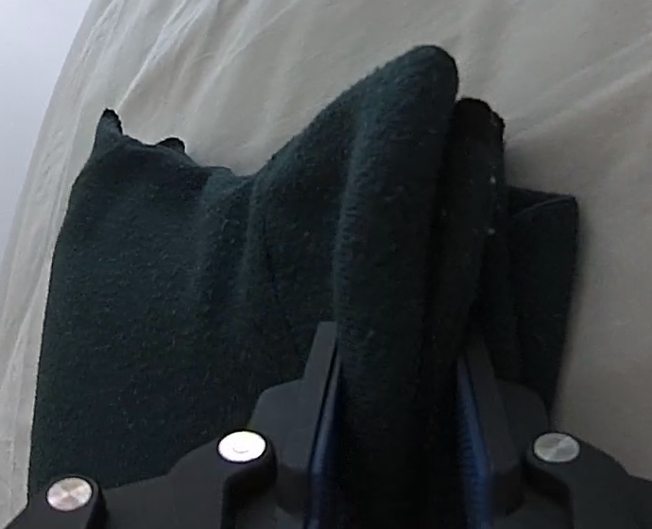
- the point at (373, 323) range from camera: 3.9 inches
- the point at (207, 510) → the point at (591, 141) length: 3.8 inches
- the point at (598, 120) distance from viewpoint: 4.2 inches
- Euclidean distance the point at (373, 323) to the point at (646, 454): 2.1 inches
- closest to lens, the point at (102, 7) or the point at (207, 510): The point at (207, 510)
